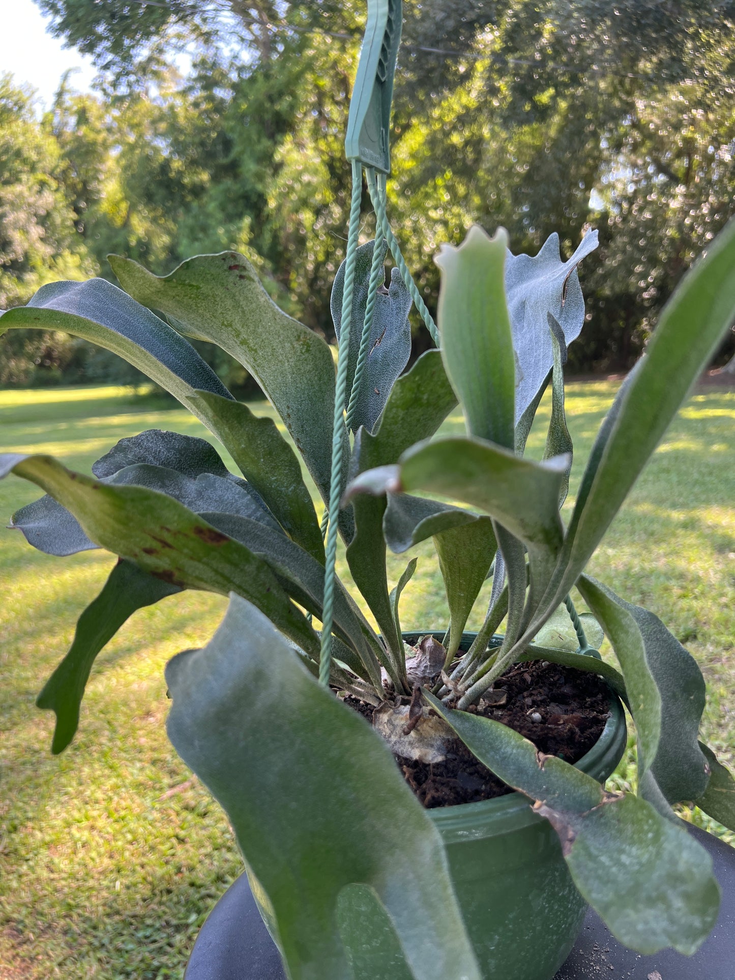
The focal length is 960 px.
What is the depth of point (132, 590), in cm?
63.0
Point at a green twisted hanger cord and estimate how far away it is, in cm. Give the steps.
Pixel: (339, 430)
Edges: (323, 685), (355, 160)
Apparent span = sqrt((355 - 323)**2 + (685 - 160)**2) = 526 px
Real span ~ 34.0 cm
Depth = focal length * real span / apparent span = 960 * 34.0 / 526 = 62.1 cm
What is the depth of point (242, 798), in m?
0.507
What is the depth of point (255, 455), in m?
0.678
